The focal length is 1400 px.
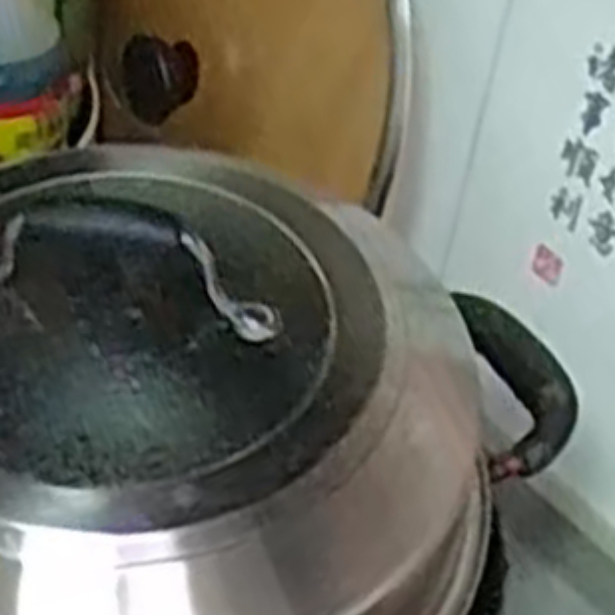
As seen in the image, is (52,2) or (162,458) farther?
(52,2)

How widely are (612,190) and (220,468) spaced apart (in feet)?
0.955

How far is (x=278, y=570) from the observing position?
0.416m

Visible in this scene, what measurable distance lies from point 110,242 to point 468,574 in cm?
16.6

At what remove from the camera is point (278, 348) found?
46.4cm

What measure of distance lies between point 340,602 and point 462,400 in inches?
3.51

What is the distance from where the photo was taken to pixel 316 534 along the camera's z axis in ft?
1.393

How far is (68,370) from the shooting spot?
0.454 m

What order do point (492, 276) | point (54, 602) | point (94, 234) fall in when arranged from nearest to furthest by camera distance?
point (54, 602) < point (94, 234) < point (492, 276)

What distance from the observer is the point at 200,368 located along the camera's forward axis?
0.453 m

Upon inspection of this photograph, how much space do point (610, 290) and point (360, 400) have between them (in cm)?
25.1

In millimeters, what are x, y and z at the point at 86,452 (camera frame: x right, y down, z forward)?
(-69, 45, 430)

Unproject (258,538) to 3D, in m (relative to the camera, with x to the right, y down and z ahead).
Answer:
(-0.015, 0.069, 0.417)

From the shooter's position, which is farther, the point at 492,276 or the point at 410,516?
the point at 492,276

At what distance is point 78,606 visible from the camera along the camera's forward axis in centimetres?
40.7

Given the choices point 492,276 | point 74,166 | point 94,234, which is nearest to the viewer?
point 94,234

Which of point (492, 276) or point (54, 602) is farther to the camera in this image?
point (492, 276)

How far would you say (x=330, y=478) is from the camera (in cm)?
43.3

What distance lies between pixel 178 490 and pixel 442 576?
0.331 feet

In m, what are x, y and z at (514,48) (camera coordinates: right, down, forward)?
(0.098, -0.123, 0.683)

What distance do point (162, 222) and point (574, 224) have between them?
0.930 ft

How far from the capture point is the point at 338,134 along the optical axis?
2.824ft

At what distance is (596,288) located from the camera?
676mm
